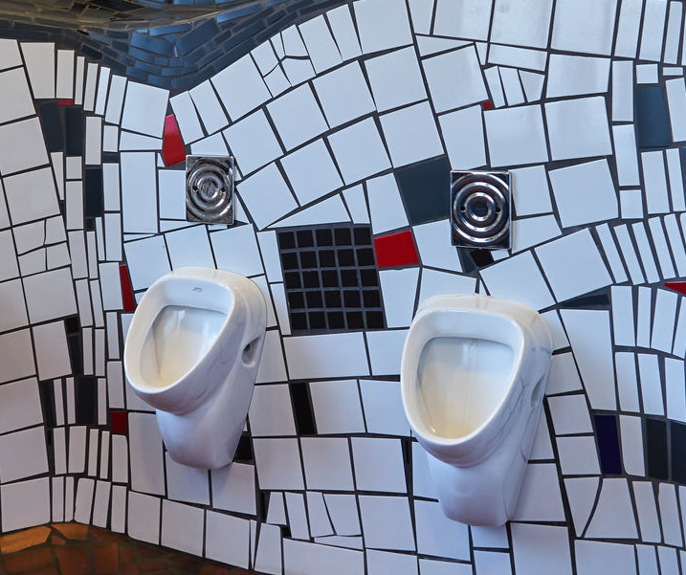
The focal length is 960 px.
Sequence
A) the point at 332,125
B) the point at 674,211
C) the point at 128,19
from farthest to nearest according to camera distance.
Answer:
the point at 128,19 > the point at 332,125 > the point at 674,211

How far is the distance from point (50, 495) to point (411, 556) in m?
1.25

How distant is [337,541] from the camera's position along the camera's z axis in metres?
2.76

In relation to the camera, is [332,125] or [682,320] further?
[332,125]

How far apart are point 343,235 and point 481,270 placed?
1.35ft

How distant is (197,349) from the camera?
2.79m

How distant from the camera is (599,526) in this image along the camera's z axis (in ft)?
7.74

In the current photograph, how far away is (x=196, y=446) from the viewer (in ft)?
8.96

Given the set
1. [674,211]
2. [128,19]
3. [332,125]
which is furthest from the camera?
[128,19]

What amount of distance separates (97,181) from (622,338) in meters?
1.65

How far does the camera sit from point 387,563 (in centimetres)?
268

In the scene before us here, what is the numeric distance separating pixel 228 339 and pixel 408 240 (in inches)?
22.1

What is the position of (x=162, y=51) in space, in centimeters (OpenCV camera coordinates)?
(-52, -69, 280)

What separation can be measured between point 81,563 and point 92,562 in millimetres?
31

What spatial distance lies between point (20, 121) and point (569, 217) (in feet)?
5.50

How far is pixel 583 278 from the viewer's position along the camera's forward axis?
2282 mm

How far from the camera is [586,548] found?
238 cm

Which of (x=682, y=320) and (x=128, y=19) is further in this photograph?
(x=128, y=19)

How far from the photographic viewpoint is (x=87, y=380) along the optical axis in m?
3.12

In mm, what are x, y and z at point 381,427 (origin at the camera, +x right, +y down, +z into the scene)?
(107, 386, 2656)

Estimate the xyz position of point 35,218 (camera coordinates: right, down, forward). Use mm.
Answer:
(-942, -212, 2986)

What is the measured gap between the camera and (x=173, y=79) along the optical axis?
2.78 m

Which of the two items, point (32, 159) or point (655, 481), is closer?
point (655, 481)
